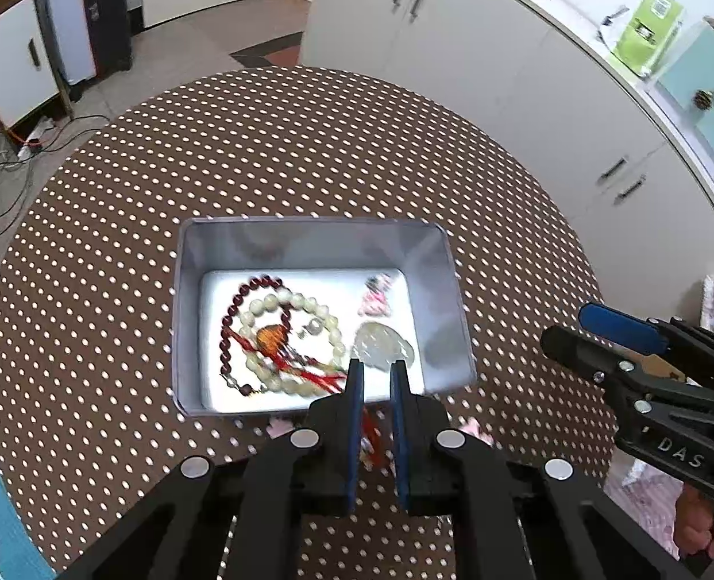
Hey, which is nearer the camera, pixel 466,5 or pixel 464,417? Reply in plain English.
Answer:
Pixel 464,417 is nearer the lens.
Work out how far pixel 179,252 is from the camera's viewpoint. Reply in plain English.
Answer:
About 152 mm.
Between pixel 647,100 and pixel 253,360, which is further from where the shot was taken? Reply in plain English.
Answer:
That's pixel 647,100.
